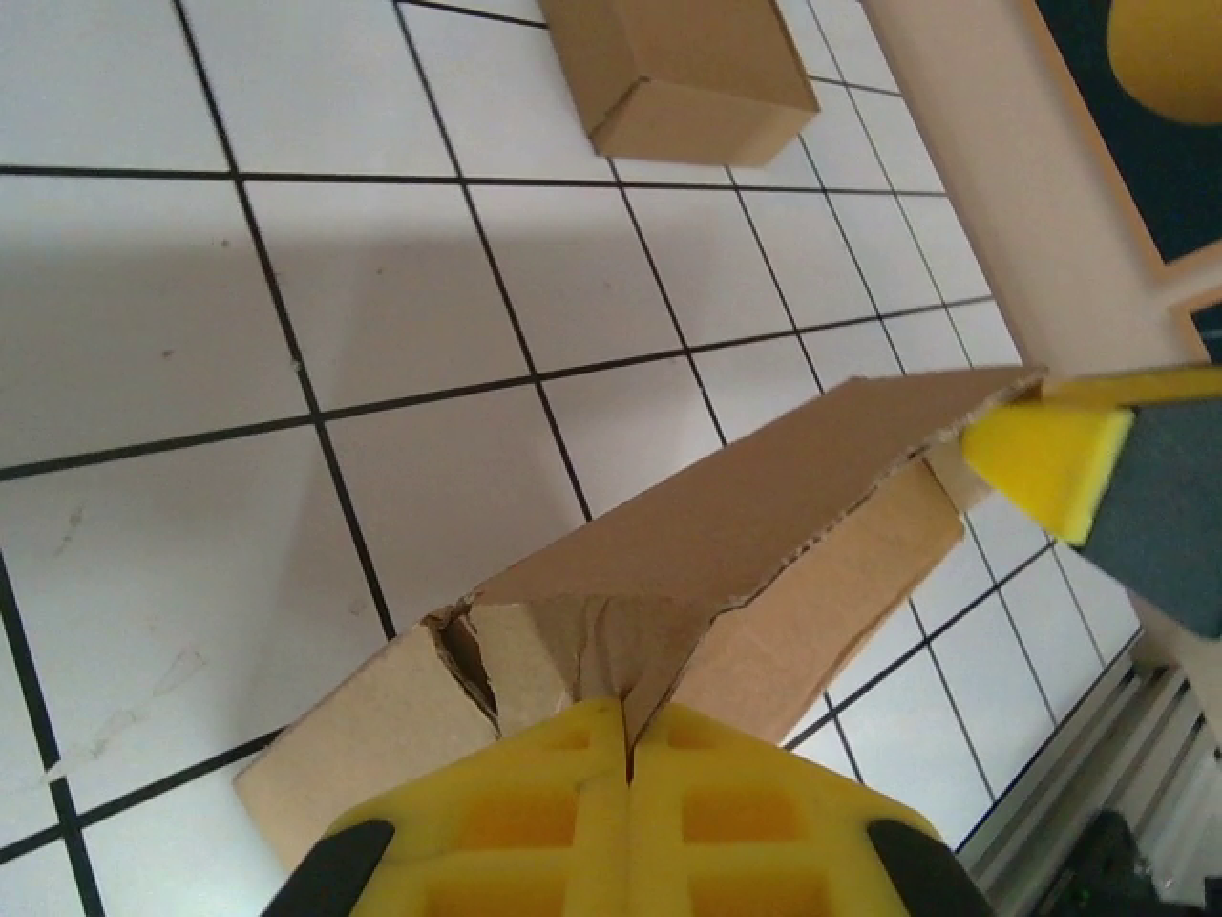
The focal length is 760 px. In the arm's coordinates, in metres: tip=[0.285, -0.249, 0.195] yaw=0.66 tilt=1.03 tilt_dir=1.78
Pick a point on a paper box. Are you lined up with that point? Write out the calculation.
Paper box: at (764, 554)
Going straight down, the gripper lands at: (299, 769)
Error right in the picture ≈ 0.015 m
Error up in the picture ≈ 0.023 m
Picture right, in the arm's axes = (cos(yaw), sin(yaw)) = (cos(0.66), sin(0.66)) = (0.790, 0.613)
Picture up, in the arm's axes = (-sin(yaw), cos(yaw)) = (-0.613, 0.790)
Move = error right × picture right + error up × picture up = 0.015 × (0.790, 0.613) + 0.023 × (-0.613, 0.790) = (-0.002, 0.027) m
Goal = tip + move = (0.285, -0.249) + (-0.002, 0.027) = (0.283, -0.222) m
Length of the move = √((-0.002)² + 0.027²) = 0.027 m
Lined up (within 0.02 m)? 0.027 ≥ 0.02, so no
